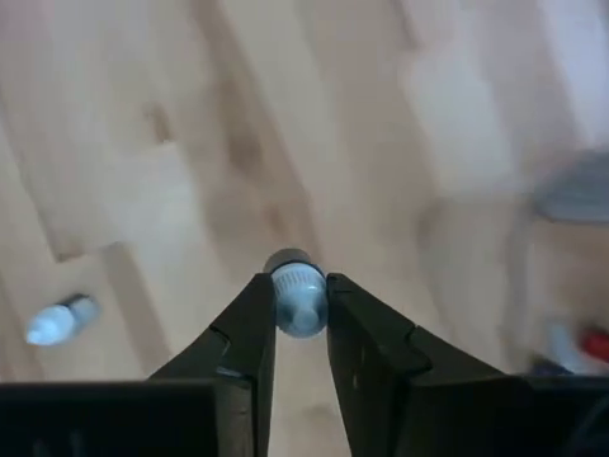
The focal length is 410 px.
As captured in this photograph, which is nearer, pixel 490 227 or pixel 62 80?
pixel 62 80

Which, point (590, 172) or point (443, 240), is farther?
point (443, 240)

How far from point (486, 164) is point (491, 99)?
37 mm

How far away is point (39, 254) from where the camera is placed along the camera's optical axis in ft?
0.727

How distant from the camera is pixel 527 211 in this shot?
0.249m

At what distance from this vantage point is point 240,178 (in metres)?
0.231

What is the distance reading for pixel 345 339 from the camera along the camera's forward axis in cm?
9.0

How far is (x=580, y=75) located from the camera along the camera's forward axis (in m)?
0.247

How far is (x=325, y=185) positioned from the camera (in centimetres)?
23.6

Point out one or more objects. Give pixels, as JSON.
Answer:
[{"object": "clear container", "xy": [600, 191]}]

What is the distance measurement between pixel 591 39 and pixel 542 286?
143 millimetres

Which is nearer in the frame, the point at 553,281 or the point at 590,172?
the point at 590,172

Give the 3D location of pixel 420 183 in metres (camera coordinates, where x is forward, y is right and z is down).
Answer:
(0.241, 0.066, -0.026)

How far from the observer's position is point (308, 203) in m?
0.236

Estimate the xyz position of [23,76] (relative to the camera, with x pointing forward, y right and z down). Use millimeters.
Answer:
(215, -157, -85)

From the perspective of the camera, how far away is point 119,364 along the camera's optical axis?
23.0 cm

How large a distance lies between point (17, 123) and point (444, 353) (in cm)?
24.9

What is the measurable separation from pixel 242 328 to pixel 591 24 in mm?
278
